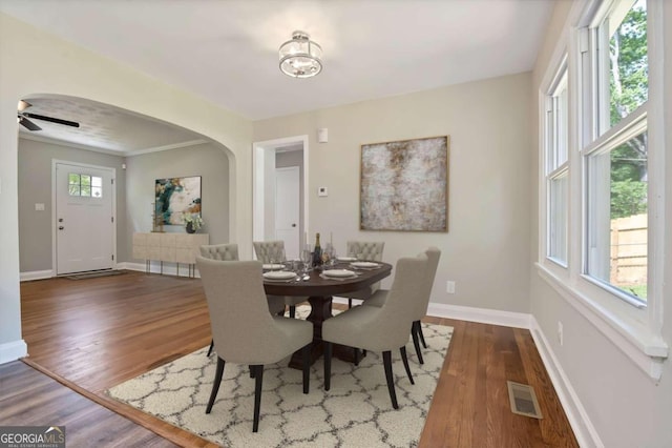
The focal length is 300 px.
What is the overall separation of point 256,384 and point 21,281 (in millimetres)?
6209

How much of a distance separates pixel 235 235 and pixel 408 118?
2916 mm

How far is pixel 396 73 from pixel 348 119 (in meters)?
0.97

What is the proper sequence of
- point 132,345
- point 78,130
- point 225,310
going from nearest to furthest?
1. point 225,310
2. point 132,345
3. point 78,130

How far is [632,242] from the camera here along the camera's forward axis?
3.92ft

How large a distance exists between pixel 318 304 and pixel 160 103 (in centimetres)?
289

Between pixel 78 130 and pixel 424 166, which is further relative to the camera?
pixel 78 130

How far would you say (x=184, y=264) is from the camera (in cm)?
597

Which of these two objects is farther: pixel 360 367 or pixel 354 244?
pixel 354 244

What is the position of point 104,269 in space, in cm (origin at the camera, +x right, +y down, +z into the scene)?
(-496, 98, 651)

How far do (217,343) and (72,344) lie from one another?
1.97m

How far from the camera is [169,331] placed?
2982 mm

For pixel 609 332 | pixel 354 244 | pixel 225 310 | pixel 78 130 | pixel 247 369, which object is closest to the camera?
pixel 609 332

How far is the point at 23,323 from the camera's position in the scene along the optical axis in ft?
10.4

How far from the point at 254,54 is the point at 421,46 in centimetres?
151

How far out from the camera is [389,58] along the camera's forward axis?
2.87 m

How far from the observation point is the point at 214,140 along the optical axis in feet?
13.5

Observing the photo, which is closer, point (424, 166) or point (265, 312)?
point (265, 312)

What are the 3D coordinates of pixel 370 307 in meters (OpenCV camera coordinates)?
(0.25, 0.62, 2.24)

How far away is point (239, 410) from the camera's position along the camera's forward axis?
5.71 ft

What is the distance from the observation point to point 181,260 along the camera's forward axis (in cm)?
557

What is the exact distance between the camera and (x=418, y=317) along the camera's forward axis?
2221mm

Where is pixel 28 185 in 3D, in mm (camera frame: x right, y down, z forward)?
(-5524, -689, 5461)
